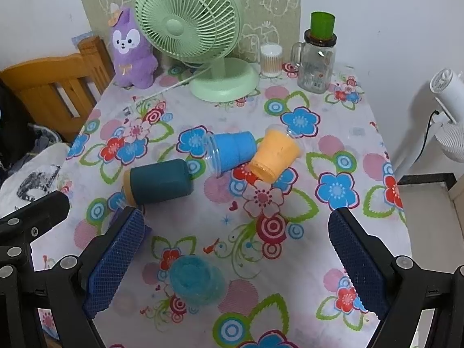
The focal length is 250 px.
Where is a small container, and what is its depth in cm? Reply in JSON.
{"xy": [270, 51], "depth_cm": 58.2}
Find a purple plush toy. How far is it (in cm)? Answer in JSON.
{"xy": [135, 62], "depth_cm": 58.9}
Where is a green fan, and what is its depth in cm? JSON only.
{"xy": [189, 11], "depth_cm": 36.4}
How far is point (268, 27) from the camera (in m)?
0.60
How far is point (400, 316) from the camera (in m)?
0.04
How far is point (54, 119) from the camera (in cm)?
87.2
